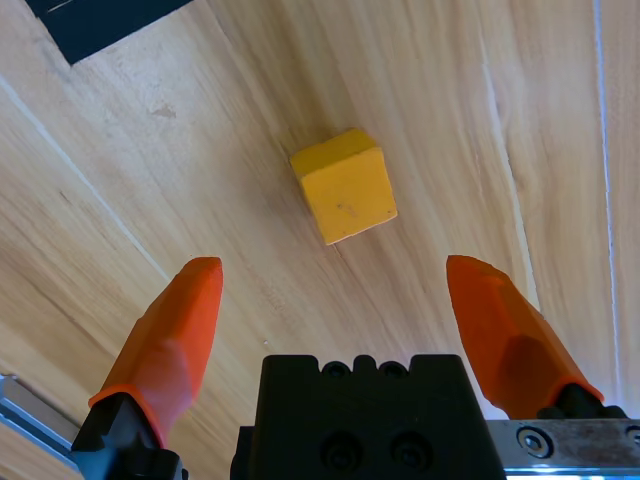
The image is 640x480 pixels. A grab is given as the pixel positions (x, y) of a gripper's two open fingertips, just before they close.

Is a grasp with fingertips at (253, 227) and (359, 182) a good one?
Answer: No

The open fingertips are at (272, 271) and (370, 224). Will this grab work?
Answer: No

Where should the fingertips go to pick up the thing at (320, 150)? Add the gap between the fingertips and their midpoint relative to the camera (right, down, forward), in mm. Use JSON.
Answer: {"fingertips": [[282, 201], [389, 158]], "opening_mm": 64, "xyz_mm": [9, -38, 215]}

